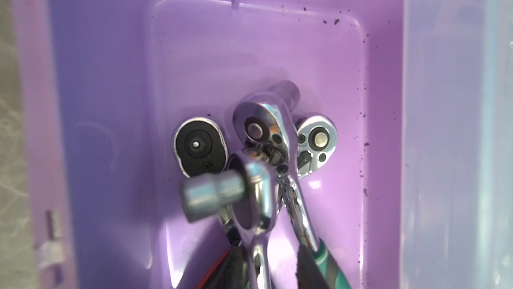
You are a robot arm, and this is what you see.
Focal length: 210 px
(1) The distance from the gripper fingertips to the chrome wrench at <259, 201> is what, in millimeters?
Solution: Approximately 30 mm
